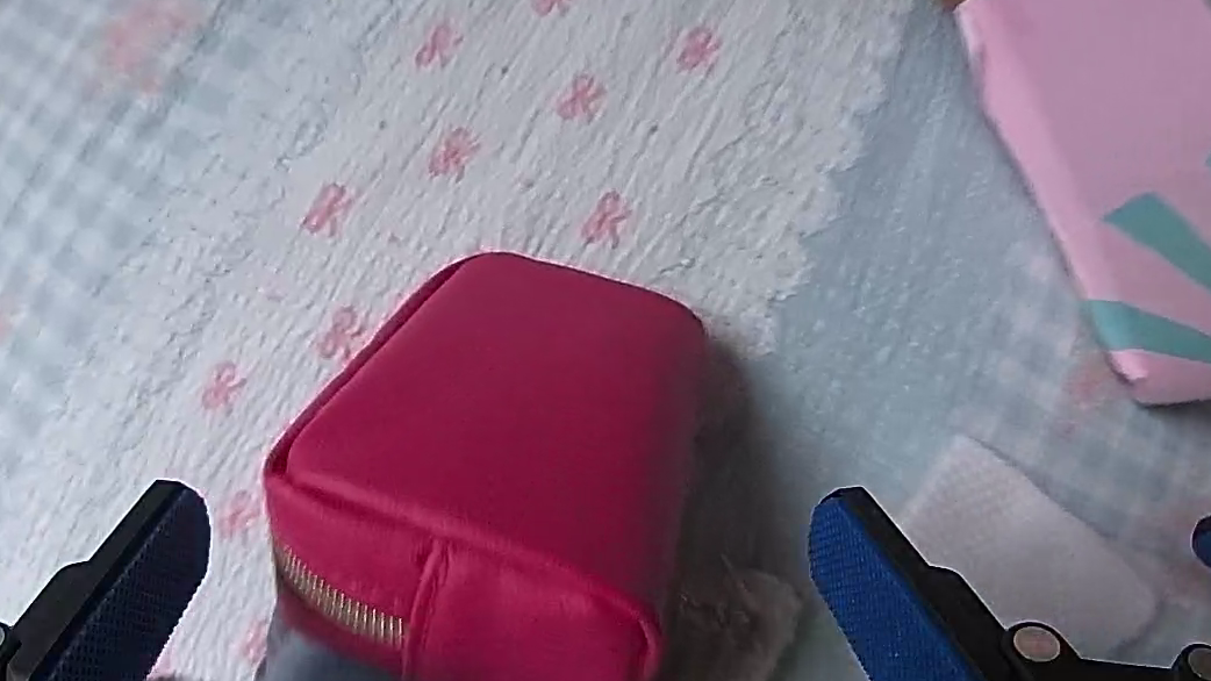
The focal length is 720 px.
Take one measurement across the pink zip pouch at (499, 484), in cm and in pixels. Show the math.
True span ≈ 6.5 cm
Edge pixels: (288, 432), (678, 529)
Span in the image = √((678 − 288)² + (529 − 432)²) = 402 px
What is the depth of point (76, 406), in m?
0.201
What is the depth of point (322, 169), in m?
0.209
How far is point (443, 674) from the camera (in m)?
0.104
